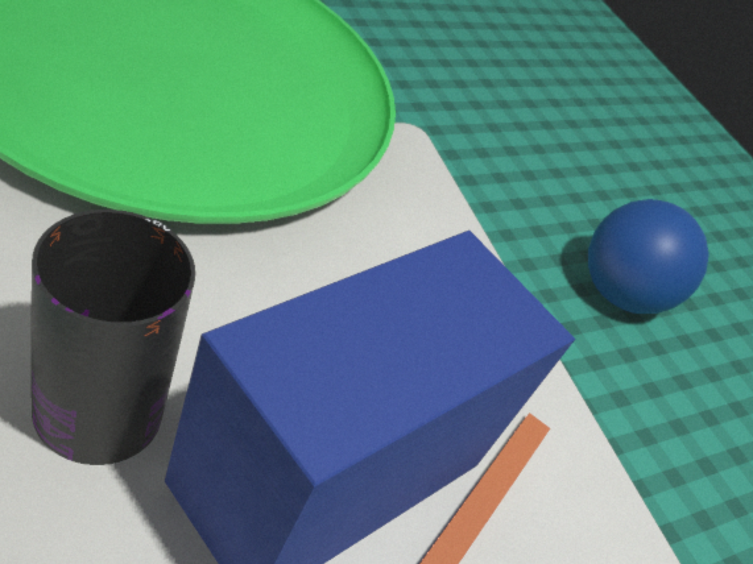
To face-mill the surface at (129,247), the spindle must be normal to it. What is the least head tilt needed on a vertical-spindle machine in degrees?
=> 90°.
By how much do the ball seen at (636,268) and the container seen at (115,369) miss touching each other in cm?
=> 25.6 cm.
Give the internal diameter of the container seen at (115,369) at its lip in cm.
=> 5.1 cm.
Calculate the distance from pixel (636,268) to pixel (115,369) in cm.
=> 29.5 cm.
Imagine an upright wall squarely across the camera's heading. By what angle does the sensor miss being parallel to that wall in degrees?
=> 43°.
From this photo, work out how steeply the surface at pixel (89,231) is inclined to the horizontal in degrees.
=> 90°.
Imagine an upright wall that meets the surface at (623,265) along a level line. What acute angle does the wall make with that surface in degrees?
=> 12°.
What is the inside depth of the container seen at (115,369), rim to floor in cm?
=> 8.4 cm.
